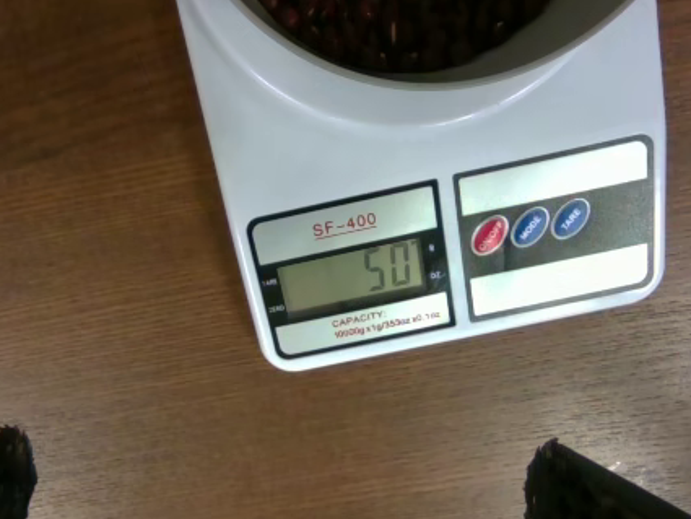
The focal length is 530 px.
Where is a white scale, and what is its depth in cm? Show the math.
Location: (446, 205)
Edge pixels: (220, 178), (664, 178)
Size in pixels = 664 - 220 = 444 px
Actual size ≈ 15.5 cm
Distance = focal length × actual size / size in pixels = 530 × 15.5 / 444 = 18.5 cm
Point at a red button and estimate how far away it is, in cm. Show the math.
Location: (493, 230)
Edge pixels: (473, 251), (506, 219)
Size in pixels = √((506 - 473)² + (251 - 219)²) = 46 px
Actual size ≈ 1.6 cm
Distance = focal length × actual size / size in pixels = 530 × 1.6 / 46 = 18.4 cm
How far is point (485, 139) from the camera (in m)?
0.179
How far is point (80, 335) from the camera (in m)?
0.219
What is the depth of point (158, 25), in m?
0.197
